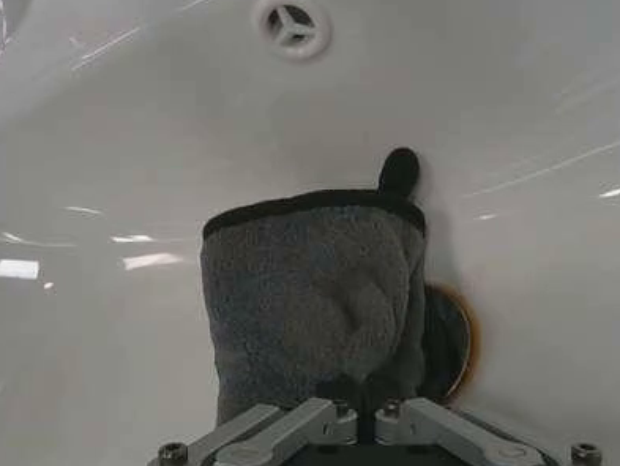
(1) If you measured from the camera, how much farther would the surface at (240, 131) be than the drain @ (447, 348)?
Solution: 4.2 centimetres
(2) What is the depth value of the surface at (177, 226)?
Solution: 31.3 centimetres
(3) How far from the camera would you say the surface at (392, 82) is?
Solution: 23.4 centimetres
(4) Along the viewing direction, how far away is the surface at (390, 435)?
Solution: 15.4 centimetres
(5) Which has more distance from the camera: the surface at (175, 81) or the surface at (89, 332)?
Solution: the surface at (89, 332)
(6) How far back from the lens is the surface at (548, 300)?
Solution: 22.6 centimetres
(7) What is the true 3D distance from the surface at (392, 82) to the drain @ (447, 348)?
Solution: 10.3 centimetres
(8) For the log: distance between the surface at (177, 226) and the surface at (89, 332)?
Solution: 7.3 centimetres
